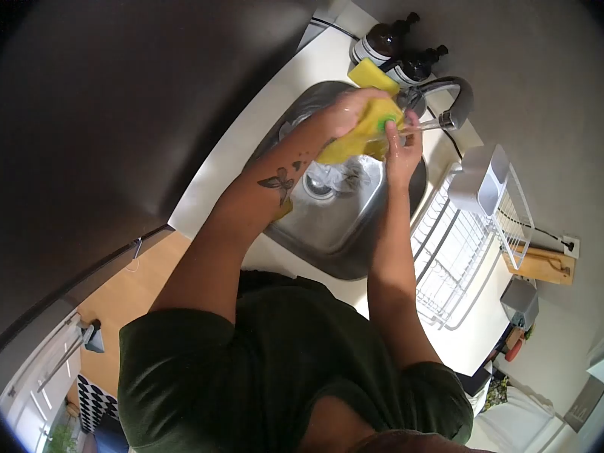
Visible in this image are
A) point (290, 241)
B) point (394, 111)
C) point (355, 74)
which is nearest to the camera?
point (394, 111)

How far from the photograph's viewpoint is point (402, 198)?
1.209 feet

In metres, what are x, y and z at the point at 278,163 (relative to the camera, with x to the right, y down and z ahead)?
(-0.032, -0.085, 0.304)

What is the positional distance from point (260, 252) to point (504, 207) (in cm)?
82.7

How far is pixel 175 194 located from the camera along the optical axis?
15.41 inches

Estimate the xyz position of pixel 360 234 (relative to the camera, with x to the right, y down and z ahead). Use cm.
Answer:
(17.6, 2.5, 69.0)

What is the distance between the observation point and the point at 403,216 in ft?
1.22

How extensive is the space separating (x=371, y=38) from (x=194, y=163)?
1.365 feet

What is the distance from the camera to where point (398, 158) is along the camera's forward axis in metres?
0.35

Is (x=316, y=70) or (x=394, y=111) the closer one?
(x=394, y=111)

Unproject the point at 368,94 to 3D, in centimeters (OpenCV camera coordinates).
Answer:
(9.8, -19.8, 29.5)

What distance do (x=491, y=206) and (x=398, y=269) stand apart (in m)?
0.24

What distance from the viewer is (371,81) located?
0.39 metres

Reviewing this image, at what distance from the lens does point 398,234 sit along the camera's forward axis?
0.37 metres

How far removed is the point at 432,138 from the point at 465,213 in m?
0.24

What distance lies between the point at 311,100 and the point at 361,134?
0.744 feet

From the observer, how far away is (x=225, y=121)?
1.269ft

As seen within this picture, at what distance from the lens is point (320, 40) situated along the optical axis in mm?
394

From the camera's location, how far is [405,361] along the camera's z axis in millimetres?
250

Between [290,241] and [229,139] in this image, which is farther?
[290,241]

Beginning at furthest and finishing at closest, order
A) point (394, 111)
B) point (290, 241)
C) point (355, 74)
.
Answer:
1. point (290, 241)
2. point (355, 74)
3. point (394, 111)

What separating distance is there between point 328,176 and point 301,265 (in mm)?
288
